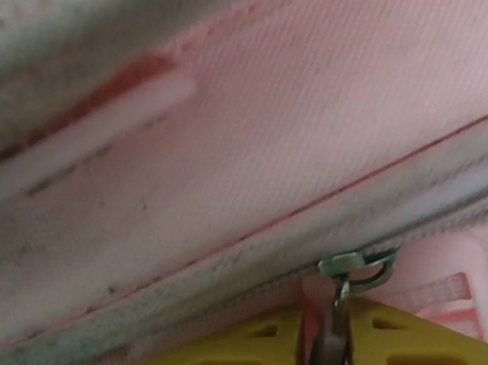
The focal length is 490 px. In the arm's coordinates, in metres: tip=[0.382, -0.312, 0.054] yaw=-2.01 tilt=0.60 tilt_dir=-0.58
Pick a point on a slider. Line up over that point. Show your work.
Slider: pixel (356, 265)
Spot straight below the gripper: (328, 330)
Offset right in the picture: about 0.004 m
Offset up in the picture: about 0.013 m
Picture right, in the arm's axes = (cos(yaw), sin(yaw)) = (cos(-2.01), sin(-2.01)) = (-0.425, -0.905)
Picture up, in the arm's axes = (-sin(yaw), cos(yaw)) = (0.905, -0.425)
Move = offset right * picture right + offset up * picture up = 0.004 * (-0.425, -0.905) + 0.013 * (0.905, -0.425) = (0.010, -0.009) m
Target = tip + move = (0.382, -0.312) + (0.010, -0.009) = (0.392, -0.321) m
Length of the move = sqrt(0.010^2 + (-0.009)^2) = 0.013 m
Lined up already (within 0.02 m)? 0.013 < 0.02, so yes
